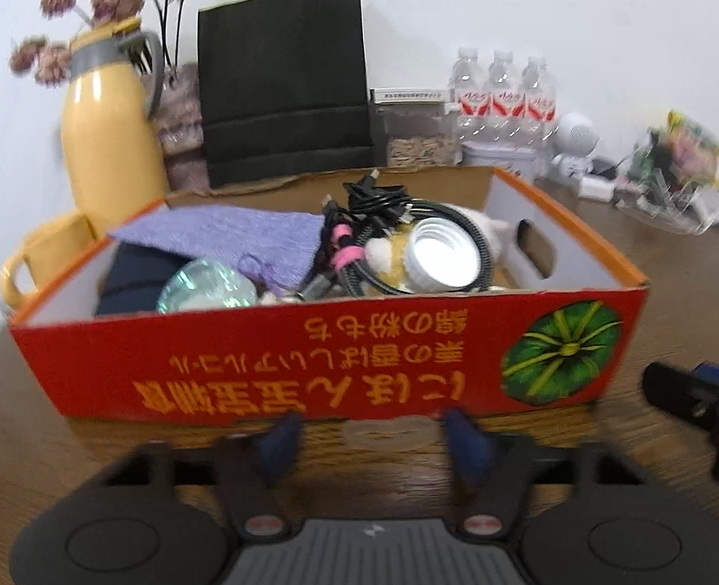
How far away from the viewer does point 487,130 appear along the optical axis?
1.769 feet

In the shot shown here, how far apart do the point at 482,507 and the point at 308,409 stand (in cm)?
10.8

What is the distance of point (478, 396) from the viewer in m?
0.152

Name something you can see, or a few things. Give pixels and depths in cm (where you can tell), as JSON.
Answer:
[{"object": "purple cloth", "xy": [224, 237], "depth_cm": 23.0}, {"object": "red cardboard box", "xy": [324, 367], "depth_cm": 14.2}, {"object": "yellow jug", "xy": [109, 152], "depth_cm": 35.6}, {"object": "yellow mug", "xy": [49, 262]}]

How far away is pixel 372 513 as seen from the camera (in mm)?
126

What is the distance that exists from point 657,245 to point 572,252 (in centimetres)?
27.8

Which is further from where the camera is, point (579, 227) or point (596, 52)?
point (596, 52)

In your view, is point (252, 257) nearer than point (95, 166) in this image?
Yes

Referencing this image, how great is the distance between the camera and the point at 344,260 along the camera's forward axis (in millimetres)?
208

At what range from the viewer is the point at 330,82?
18.13 inches

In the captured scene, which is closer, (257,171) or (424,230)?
(424,230)

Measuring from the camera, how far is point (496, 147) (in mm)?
498

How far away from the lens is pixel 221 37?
42.7 centimetres

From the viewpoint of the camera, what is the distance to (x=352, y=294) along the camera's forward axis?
19.9 centimetres

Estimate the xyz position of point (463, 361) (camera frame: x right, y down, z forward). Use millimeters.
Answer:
(41, 27, 141)

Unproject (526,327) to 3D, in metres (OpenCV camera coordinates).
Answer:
(0.063, 0.013, 0.132)

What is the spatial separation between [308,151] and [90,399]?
442 millimetres

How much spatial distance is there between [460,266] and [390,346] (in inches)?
2.94
